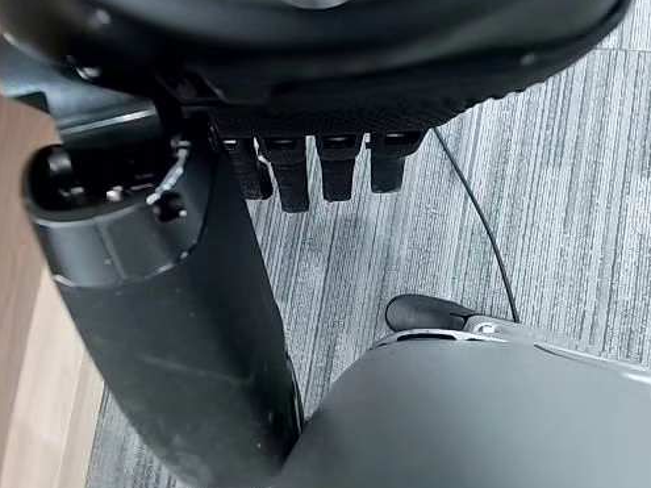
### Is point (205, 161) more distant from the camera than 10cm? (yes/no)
no

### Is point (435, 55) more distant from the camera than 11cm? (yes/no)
no

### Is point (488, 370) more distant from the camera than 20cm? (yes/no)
no

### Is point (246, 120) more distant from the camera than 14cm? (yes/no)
no

